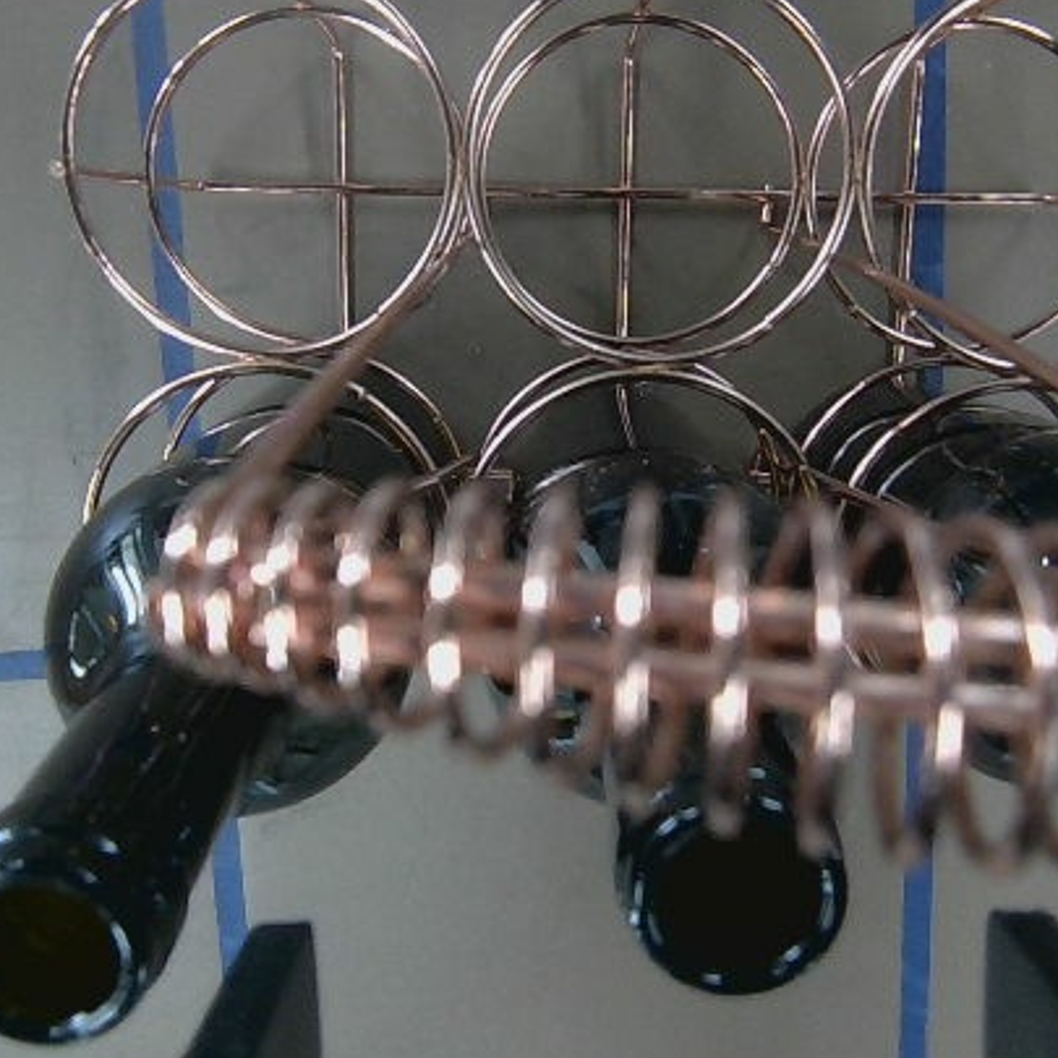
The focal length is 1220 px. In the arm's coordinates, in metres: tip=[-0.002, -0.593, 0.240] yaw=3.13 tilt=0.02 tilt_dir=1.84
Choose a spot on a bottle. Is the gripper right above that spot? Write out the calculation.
Bottle: pixel (732, 913)
Going straight down, the gripper lands at: (643, 944)
Offset right in the picture ≈ 0.011 m
Offset up in the picture ≈ 0.008 m
Picture right, in the arm's axes = (cos(yaw), sin(yaw)) = (cos(3.13), sin(3.13)) = (-1.000, 0.012)
Picture up, in the arm's axes = (-sin(yaw), cos(yaw)) = (-0.012, -1.000)
Move = offset right × picture right + offset up × picture up = 0.011 × (-1.000, 0.012) + 0.008 × (-0.012, -1.000) = (-0.011, -0.008) m
Goal = tip + move = (-0.002, -0.593) + (-0.011, -0.008) = (-0.013, -0.601) m
Length of the move = √((-0.011)² + (-0.008)²) = 0.014 m
Lined up (within 0.02 m)? 0.014 < 0.02, so yes
